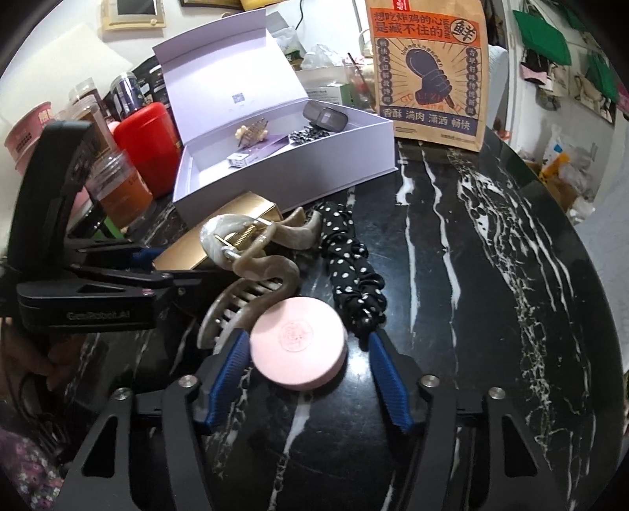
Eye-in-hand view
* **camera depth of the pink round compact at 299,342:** 12 cm
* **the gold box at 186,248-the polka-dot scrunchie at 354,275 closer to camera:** the polka-dot scrunchie
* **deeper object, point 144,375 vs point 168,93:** point 168,93
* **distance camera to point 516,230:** 15 cm
